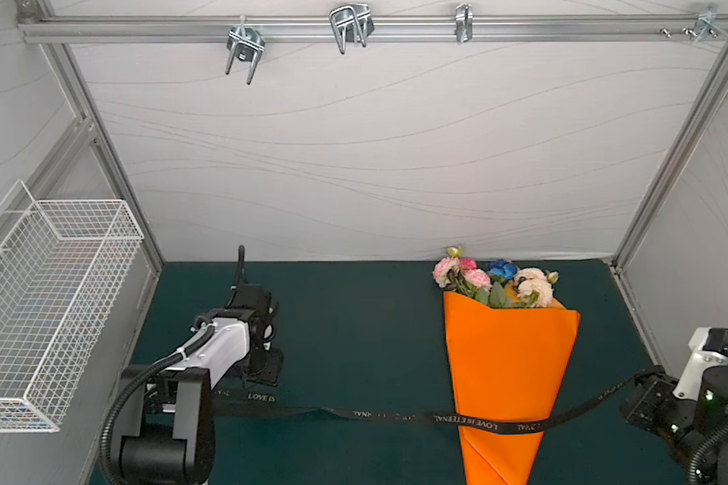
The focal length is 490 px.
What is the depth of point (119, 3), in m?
0.816
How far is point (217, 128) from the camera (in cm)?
98.8
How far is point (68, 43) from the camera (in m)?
0.855
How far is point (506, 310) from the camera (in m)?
1.116
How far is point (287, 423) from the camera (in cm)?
99.1
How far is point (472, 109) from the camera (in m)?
0.961
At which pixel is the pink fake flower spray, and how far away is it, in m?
(445, 271), 1.169 m
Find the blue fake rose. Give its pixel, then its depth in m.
(507, 270), 1.170 m
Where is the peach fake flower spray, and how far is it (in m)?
(533, 288), 1.122 m
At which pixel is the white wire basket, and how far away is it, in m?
(9, 340), 0.696 m
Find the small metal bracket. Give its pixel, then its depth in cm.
(463, 25), 79.9 cm
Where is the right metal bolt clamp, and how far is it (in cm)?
(705, 22), 78.4 cm
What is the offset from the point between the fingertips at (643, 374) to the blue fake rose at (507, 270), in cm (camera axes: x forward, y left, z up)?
50.5, 4.6, 18.1
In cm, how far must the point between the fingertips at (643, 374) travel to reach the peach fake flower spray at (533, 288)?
47.7
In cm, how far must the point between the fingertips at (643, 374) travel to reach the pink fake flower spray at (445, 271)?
56.9
